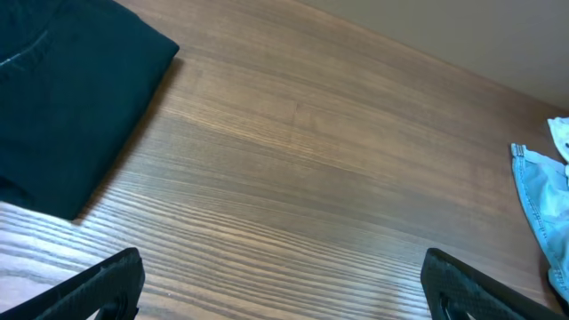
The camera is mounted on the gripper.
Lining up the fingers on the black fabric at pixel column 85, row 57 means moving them 0.256 m left and 0.030 m up.
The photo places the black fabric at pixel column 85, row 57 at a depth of 0.366 m.
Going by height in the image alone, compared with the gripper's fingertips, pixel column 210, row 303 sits lower.
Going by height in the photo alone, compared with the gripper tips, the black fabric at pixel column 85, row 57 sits higher.
